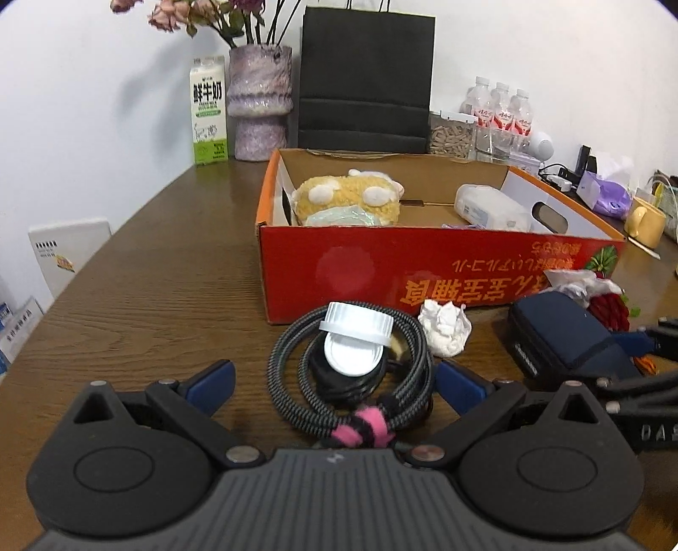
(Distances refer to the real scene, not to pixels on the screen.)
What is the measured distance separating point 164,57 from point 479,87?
0.741m

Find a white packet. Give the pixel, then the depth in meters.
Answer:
[492, 208], 0.325 meters

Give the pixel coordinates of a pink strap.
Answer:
(377, 423)

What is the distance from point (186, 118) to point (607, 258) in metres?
0.813

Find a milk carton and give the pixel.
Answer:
(208, 112)

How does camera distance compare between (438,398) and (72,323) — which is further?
(72,323)

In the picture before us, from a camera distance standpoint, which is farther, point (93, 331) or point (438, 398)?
point (93, 331)

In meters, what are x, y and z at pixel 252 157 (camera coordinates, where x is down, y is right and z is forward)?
(-0.253, -0.170, 0.584)

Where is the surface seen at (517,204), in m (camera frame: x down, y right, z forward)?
(-0.096, 0.218, 0.332)

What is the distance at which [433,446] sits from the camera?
63 mm

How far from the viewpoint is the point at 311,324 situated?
19.2cm

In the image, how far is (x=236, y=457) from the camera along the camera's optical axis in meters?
0.058

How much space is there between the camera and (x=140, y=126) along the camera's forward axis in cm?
60.4

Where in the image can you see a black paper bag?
(367, 81)

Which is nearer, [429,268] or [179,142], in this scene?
[429,268]

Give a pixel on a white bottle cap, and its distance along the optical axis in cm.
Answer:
(356, 326), 15.9 cm

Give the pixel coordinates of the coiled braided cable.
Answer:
[407,407]

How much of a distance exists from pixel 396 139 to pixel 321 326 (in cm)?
52.6

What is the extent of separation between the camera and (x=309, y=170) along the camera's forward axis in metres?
0.366

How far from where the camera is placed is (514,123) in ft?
2.007

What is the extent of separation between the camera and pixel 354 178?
0.296 m

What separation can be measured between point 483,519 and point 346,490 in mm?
26

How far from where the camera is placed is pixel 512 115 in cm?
60.6
